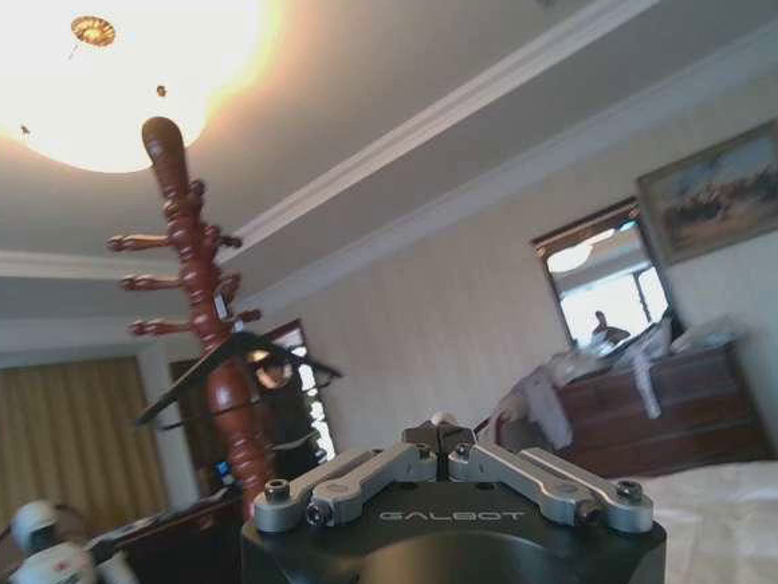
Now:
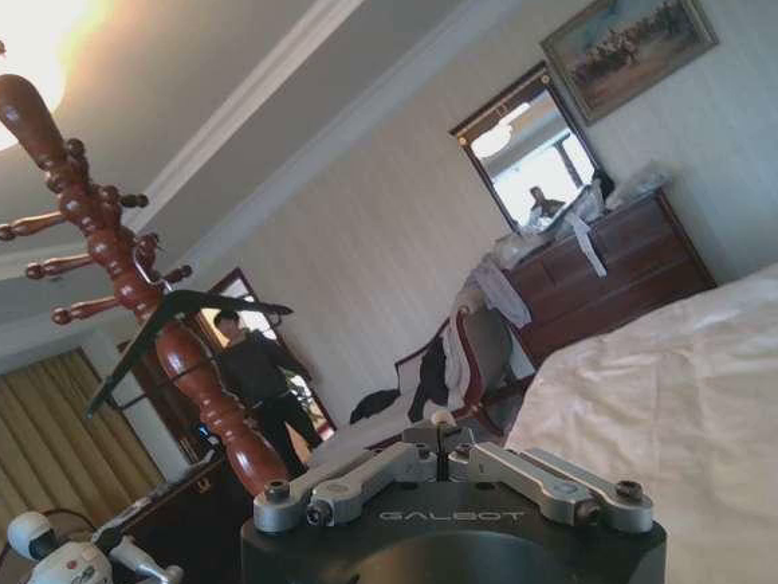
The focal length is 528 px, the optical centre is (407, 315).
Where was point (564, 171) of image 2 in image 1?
[636, 302]
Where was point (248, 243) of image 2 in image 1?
[315, 300]
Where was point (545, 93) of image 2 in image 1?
[630, 225]
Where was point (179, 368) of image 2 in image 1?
[223, 404]
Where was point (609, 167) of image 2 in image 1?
[682, 309]
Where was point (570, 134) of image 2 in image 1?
[649, 269]
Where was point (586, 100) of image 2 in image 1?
[671, 240]
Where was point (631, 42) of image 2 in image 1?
[725, 197]
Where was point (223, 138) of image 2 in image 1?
[319, 201]
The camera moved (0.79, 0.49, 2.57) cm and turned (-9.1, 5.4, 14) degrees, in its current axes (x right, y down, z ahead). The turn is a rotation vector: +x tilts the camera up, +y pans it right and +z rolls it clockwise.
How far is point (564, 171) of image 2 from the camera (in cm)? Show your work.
Match in image 1: (636, 302)
Lens distortion: small
Corrected for the turn = (636, 302) rotated by (9.1, -5.4, -14) degrees = (564, 171)
Shift in x = 564 - 564 = 0 px, too small to triangulate
Depth by eye ≈ 342.4 cm
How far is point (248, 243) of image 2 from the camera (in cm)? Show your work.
Match in image 1: (315, 300)
Lens distortion: small
Corrected for the turn = (315, 300) rotated by (9.1, -5.4, -14) degrees = (250, 244)
Shift in x = 250 - 248 = 2 px, too small to triangulate
Depth by eye ≈ 471.2 cm
